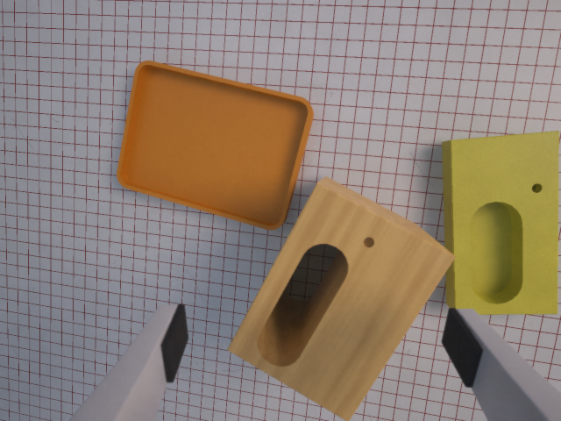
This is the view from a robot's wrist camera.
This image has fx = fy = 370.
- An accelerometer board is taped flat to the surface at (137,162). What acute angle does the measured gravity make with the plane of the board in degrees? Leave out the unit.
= 90
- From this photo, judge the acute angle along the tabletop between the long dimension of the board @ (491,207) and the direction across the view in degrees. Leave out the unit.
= 85
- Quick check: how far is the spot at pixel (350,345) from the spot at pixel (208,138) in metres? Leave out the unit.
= 0.14
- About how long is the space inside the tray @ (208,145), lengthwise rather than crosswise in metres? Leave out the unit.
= 0.10
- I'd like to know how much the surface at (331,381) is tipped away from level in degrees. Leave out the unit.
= 0
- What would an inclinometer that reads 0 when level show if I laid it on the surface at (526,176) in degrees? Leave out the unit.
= 0
